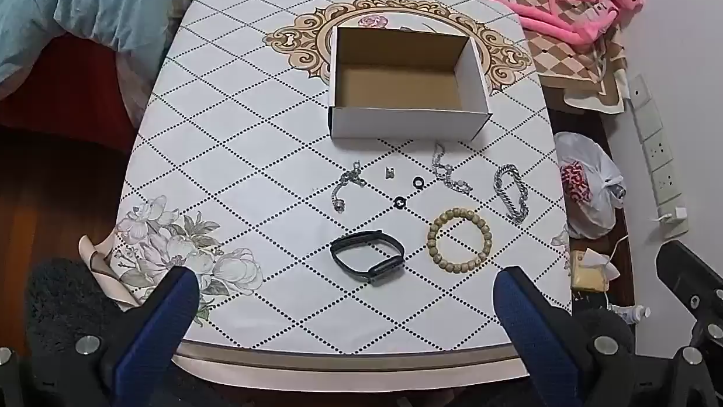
The camera depth at the black wristband at (362, 237) is 37.5 cm.
The box at (397, 84) appears at a camera distance of 46.7 cm.
The breadth of the black wristband at (362, 237) is about 6.4 cm.
